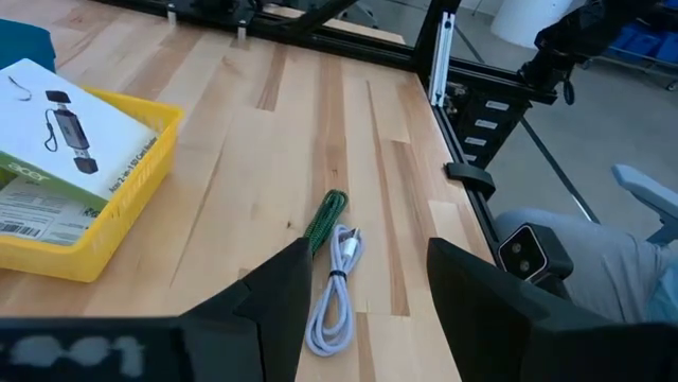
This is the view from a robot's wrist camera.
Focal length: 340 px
Robot: what's my move to the white printed box at pixel (58, 134) in my own frame, on all axes? No need to be exact.
Answer:
The fingertips need to go 207 mm to the left, 14 mm up and 138 mm forward.
